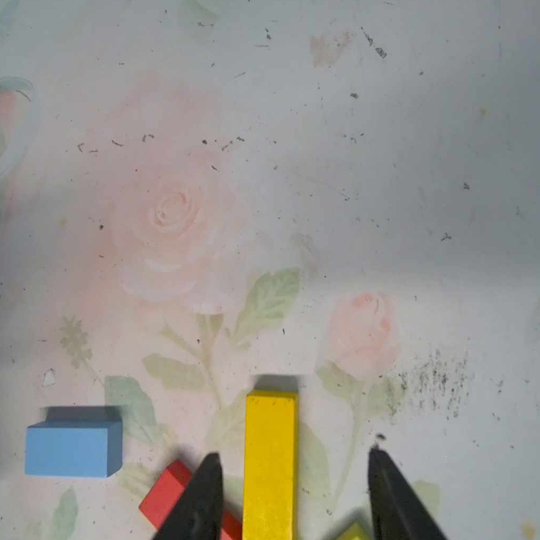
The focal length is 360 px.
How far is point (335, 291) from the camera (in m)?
0.226
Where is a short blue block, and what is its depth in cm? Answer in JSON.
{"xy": [71, 448], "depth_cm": 22.8}
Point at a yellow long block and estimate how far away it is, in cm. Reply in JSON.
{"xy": [272, 408], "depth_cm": 20.9}
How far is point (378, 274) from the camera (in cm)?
22.3
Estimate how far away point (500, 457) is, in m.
0.199
